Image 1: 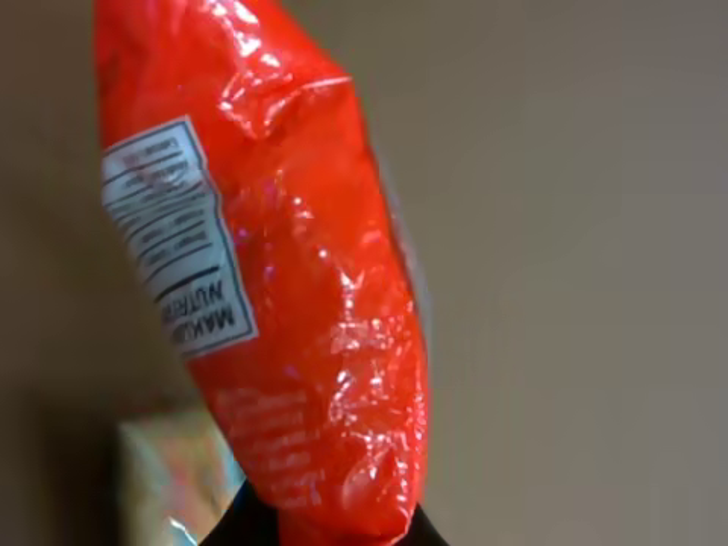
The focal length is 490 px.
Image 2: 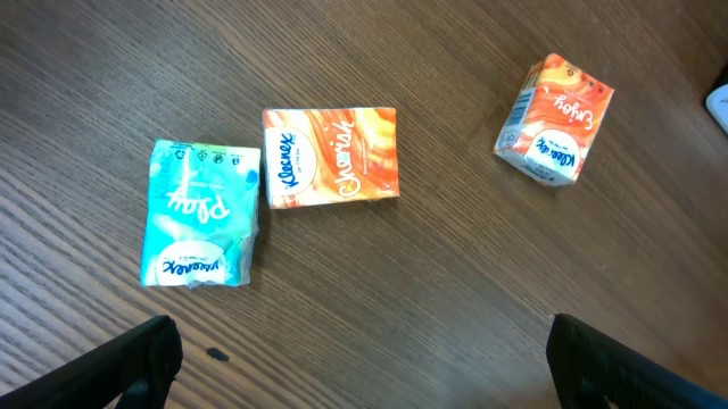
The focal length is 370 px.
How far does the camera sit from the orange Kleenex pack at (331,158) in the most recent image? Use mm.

197

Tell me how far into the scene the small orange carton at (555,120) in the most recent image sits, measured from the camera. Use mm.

235

